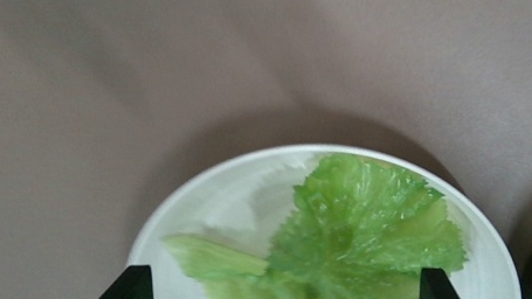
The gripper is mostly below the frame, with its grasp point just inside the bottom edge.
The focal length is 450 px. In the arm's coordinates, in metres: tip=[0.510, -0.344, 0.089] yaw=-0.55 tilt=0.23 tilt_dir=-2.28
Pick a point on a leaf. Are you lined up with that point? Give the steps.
Leaf: pixel (345, 252)
Going straight down, the gripper lands at: (301, 185)
Offset right in the picture ≈ 0.023 m
Offset up in the picture ≈ -0.042 m
Picture right, in the arm's axes = (cos(yaw), sin(yaw)) = (cos(-0.55), sin(-0.55)) = (0.853, -0.523)
Picture up, in the arm's axes = (-sin(yaw), cos(yaw)) = (0.523, 0.853)
Move = offset right * picture right + offset up * picture up = 0.023 * (0.853, -0.523) + (-0.042) * (0.523, 0.853) = (-0.002, -0.048) m
Target = tip + move = (0.510, -0.344) + (-0.002, -0.048) = (0.508, -0.392) m
Length of the move = sqrt((-0.002)^2 + (-0.048)^2) = 0.048 m
Lined up (within 0.02 m)? 0.048 >= 0.02, so no
